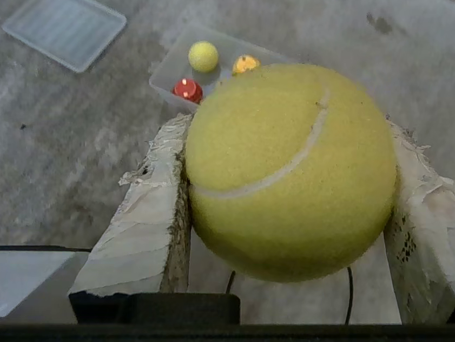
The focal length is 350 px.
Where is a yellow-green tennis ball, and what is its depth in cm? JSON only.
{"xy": [203, 55], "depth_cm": 75.9}
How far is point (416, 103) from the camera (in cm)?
75.5
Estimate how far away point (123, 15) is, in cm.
87.6
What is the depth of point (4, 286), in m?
0.414
